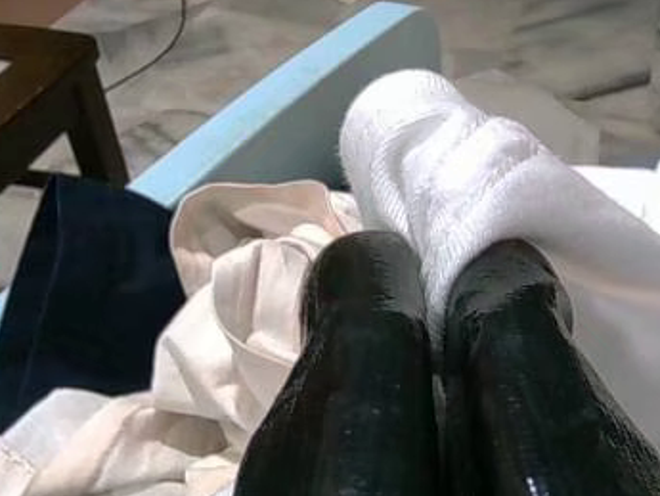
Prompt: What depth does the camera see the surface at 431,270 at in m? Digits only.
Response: 0.08

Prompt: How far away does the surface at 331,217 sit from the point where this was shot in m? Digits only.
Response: 0.29

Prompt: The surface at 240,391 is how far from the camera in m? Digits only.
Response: 0.23

